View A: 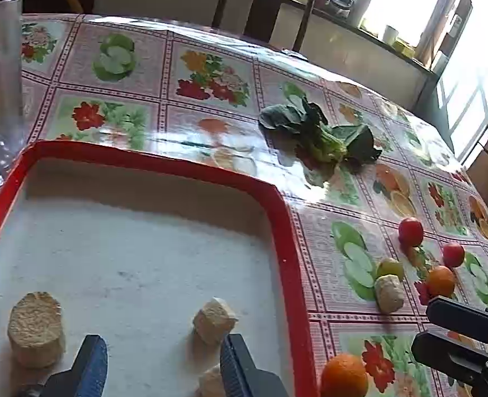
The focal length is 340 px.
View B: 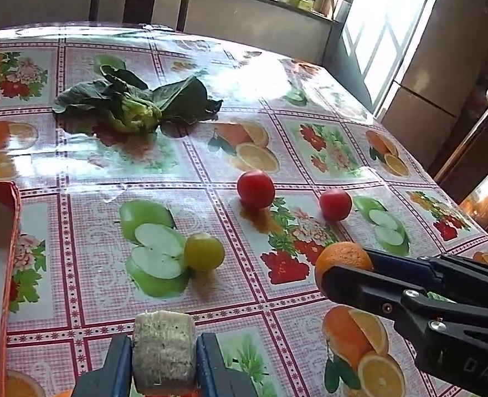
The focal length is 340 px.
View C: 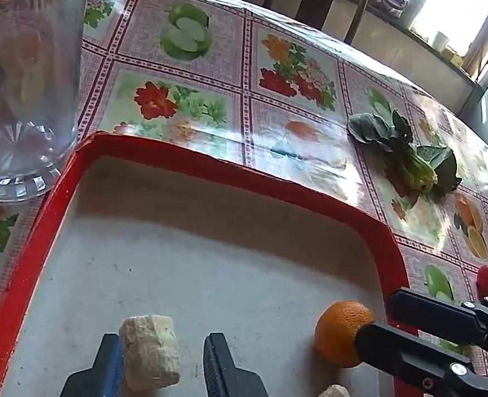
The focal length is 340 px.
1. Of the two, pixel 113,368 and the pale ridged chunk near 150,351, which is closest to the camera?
pixel 113,368
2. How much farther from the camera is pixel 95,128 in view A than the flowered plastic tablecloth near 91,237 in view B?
0.091 meters
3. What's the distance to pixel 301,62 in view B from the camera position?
about 0.640 meters
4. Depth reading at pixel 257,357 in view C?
about 0.155 meters
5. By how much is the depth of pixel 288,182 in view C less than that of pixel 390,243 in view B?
0.132 meters
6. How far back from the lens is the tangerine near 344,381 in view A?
about 0.181 meters
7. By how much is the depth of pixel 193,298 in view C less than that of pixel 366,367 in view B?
0.054 meters
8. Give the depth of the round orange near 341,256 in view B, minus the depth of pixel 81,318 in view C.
0.044 meters
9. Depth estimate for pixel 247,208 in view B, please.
about 0.299 meters
